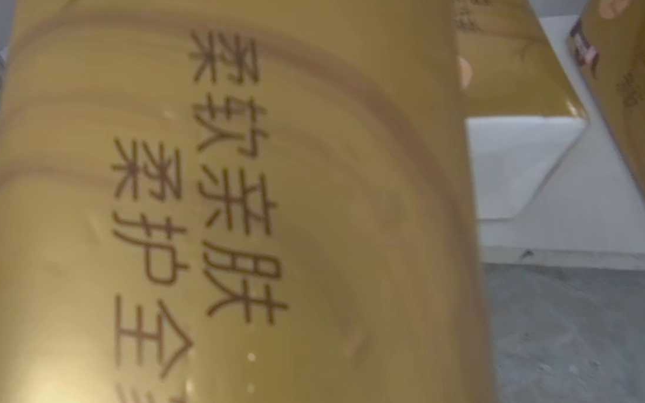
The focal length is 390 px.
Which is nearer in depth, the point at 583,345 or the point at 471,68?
The point at 471,68
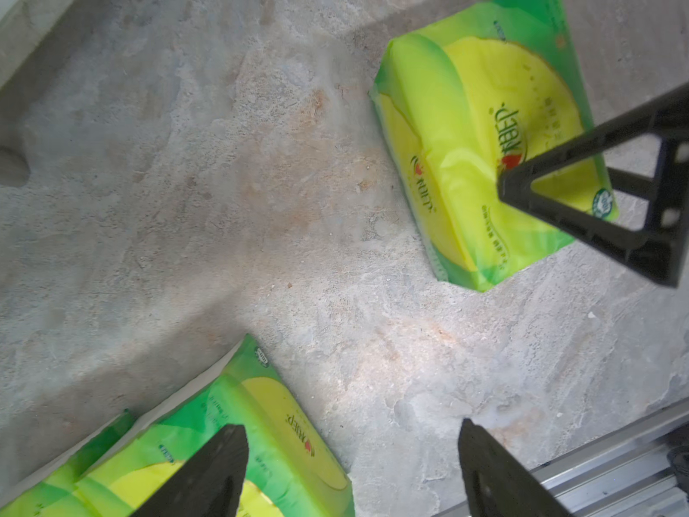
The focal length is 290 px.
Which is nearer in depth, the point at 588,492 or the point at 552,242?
The point at 552,242
